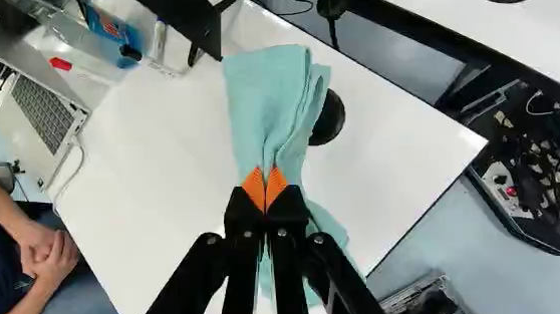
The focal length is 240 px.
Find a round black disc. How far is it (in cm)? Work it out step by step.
Pixel: (330, 119)
Edges: (321, 144), (339, 97)
Apparent size = √((339 - 321)² + (144 - 97)²) = 50 px
Physical size ≈ 7.3 cm
Depth = focal length × physical size / apparent size = 240 × 7.3 / 50 = 35.0 cm
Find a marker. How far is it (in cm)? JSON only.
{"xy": [158, 44], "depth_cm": 46.6}
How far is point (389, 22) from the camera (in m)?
0.349
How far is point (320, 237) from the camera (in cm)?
12.6
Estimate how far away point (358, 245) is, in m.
0.315
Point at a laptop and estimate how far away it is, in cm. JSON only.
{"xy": [41, 108], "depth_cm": 57.4}
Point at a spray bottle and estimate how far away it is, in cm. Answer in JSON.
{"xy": [67, 23], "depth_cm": 38.3}
